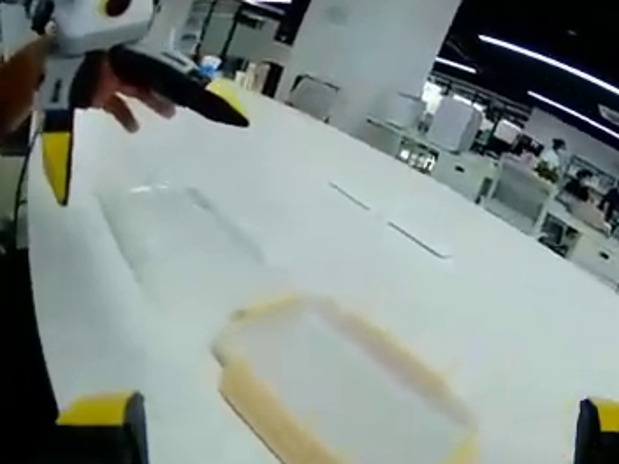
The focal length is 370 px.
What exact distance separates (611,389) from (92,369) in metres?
0.60

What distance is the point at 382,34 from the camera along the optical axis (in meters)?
2.94

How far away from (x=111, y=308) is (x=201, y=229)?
7.07 inches

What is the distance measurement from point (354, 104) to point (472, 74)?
3.09m

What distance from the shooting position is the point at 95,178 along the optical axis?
1.508 ft

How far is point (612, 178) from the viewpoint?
4.40 meters

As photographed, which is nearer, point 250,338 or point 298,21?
point 250,338

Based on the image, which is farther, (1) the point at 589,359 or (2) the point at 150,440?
(1) the point at 589,359

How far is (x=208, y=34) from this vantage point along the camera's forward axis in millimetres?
5396

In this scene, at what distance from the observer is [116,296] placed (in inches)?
11.26

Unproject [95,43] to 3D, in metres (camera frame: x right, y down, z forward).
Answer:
(-0.168, -0.143, 0.223)

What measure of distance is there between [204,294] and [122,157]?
1.196ft

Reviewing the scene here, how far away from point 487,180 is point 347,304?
91.68 inches

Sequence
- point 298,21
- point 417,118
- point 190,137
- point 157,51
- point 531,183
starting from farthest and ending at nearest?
point 298,21, point 417,118, point 531,183, point 190,137, point 157,51

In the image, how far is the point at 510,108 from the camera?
16.452 feet

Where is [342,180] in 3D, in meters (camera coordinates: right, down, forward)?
(0.073, -0.117, 0.832)

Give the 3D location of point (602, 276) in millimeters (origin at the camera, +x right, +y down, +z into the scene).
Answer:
(1790, 271, 1755)

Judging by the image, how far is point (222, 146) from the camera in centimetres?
77.6

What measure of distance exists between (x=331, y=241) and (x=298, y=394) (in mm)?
289

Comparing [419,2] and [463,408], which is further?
[419,2]

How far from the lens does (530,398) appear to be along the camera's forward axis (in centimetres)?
31.3

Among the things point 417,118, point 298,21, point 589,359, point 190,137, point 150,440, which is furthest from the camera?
point 298,21

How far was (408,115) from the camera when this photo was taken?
2.85m
